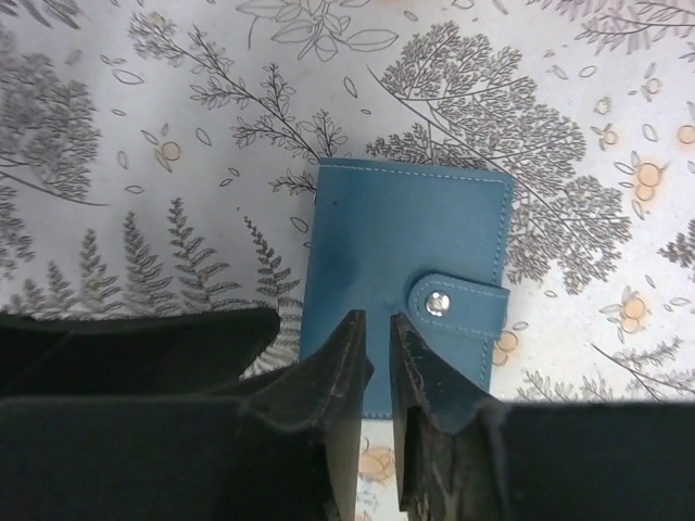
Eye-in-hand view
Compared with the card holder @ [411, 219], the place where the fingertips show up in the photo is lower.
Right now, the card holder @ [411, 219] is 4.9 cm from the gripper tips.
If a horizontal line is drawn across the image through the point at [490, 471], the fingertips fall above it.
